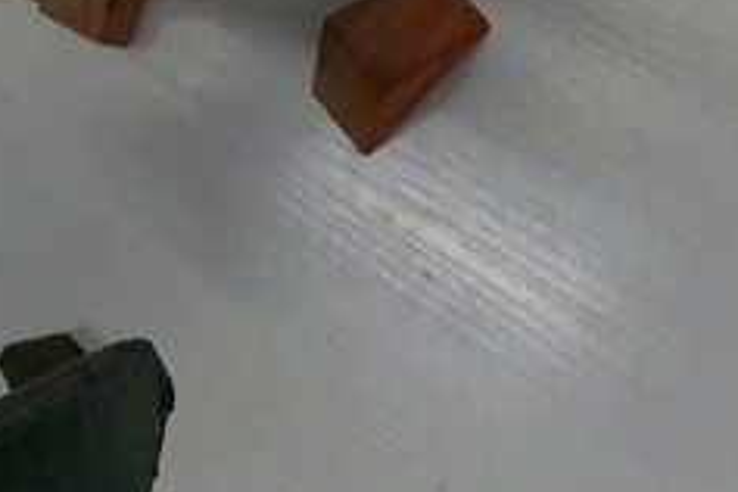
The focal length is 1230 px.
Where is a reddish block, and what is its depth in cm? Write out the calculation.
Pixel: (397, 38)
Opposite edges: (350, 7), (431, 88)
Span in the image = √((431 − 350)² + (88 − 7)²) = 115 px
Real span ≈ 3.4 cm
Distance from the camera = focal length × real span / span in the image = 1230 × 3.4 / 115 = 36.4 cm
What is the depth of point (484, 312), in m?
0.382
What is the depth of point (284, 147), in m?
0.402
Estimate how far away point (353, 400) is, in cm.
39.9
